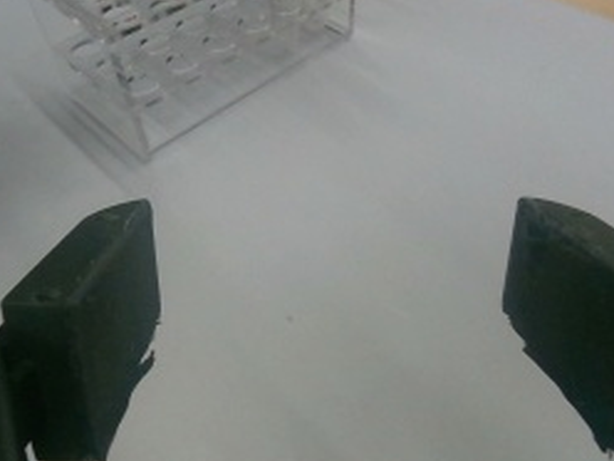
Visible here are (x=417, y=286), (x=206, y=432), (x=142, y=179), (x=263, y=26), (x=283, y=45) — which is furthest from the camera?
(x=283, y=45)

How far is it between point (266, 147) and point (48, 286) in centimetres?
21.1

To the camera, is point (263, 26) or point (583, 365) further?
point (263, 26)

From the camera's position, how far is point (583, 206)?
245 mm

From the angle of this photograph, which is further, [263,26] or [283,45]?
[283,45]

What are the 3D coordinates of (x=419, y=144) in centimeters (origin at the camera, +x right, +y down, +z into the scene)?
(5.7, -4.3, 27.4)

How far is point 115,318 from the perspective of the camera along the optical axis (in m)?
0.081

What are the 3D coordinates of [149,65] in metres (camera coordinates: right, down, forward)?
(-0.072, -0.076, 0.247)

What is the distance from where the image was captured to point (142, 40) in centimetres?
23.5

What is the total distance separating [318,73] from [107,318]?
0.857ft

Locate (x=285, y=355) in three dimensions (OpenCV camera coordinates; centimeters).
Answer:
(-0.8, 4.7, 20.3)

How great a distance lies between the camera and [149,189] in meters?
0.260

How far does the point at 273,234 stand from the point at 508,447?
0.409 feet

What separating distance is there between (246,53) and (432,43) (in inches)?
4.56

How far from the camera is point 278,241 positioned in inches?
9.37

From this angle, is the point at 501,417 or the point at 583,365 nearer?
the point at 583,365

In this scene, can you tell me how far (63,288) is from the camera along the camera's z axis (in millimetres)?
71

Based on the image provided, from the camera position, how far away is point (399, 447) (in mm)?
181

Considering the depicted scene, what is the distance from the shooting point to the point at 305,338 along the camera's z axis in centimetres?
20.7

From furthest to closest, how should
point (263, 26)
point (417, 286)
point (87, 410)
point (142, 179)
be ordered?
point (263, 26)
point (142, 179)
point (417, 286)
point (87, 410)

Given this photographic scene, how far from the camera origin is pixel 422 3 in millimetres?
359

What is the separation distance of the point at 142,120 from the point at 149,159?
0.068ft

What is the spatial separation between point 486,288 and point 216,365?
11.2 cm
